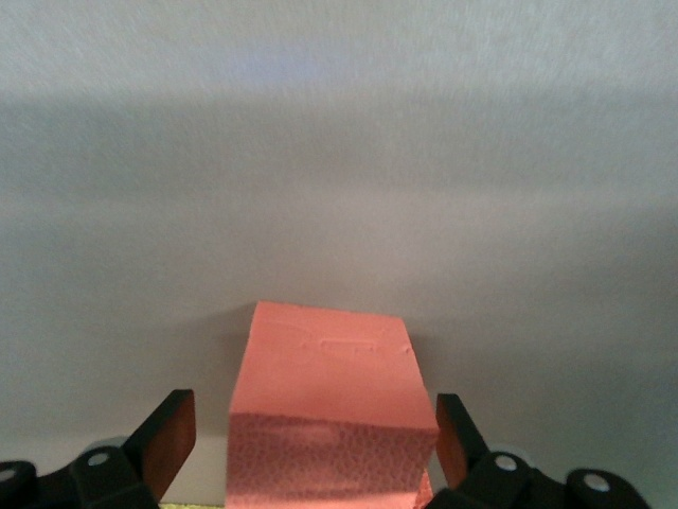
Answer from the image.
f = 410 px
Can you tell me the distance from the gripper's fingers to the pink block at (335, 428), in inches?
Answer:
approx. 2.2 in
